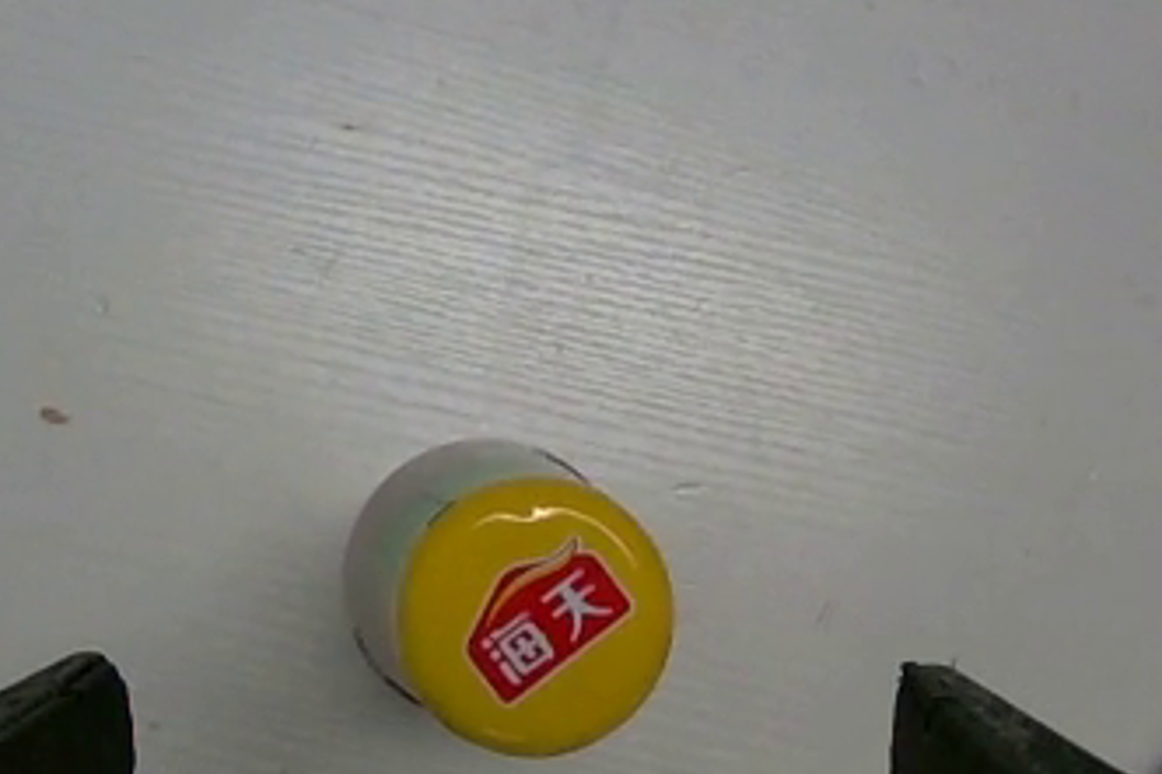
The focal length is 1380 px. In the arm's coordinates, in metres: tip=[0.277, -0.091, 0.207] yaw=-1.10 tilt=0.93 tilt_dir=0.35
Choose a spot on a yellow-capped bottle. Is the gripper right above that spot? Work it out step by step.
Yellow-capped bottle: at (505, 590)
Going straight down, the gripper lands at: (497, 684)
Gap right in the image ~ 0.001 m
Gap up in the image ~ 0.011 m
Image right, in the arm's axes = (cos(yaw), sin(yaw)) = (cos(-1.10), sin(-1.10)) = (0.454, -0.891)
Image up, in the arm's axes = (-sin(yaw), cos(yaw)) = (0.891, 0.454)
Move = gap right * image right + gap up * image up = 0.001 * (0.454, -0.891) + 0.011 * (0.891, 0.454) = (0.010, 0.004) m
Goal = tip + move = (0.277, -0.091) + (0.010, 0.004) = (0.287, -0.087) m
Length of the move = sqrt(0.010**2 + 0.004**2) = 0.011 m
Lined up (within 0.02 m)? 0.011 < 0.02, so yes
